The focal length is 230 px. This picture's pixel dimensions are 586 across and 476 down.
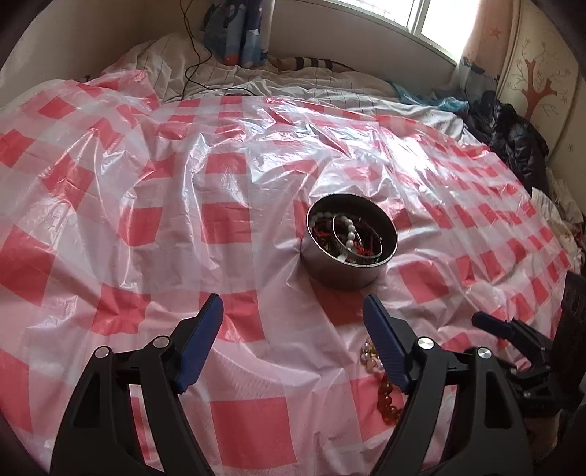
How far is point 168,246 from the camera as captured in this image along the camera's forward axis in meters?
0.204

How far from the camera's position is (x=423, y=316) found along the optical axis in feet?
0.656

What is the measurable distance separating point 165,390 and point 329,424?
12.9 cm

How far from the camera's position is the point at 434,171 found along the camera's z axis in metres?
0.439

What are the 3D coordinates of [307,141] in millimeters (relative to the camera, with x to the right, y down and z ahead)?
(32, -193, 418)

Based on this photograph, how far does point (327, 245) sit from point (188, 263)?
5.53 inches

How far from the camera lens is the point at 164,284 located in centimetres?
18.5

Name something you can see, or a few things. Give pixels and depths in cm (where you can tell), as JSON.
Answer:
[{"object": "beads", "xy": [386, 395], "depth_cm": 14.0}, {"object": "round metal tin", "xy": [348, 269], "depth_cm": 19.5}, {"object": "red-checked plastic sheet", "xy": [147, 227], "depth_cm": 21.4}, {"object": "white bead bracelet", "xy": [350, 234]}, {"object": "silver bangle", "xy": [366, 253]}, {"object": "cupboard", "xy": [538, 73]}]

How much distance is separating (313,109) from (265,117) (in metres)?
0.167

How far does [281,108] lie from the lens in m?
0.498

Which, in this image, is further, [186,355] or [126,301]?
[126,301]

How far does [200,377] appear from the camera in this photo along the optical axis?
0.422ft

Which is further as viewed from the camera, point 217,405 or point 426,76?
point 426,76

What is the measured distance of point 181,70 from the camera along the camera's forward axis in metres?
0.487

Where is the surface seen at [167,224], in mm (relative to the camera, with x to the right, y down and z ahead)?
(-133, -15, 218)

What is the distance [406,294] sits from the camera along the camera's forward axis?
8.57 inches

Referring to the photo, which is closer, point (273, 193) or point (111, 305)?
point (111, 305)

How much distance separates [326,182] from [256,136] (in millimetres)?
169
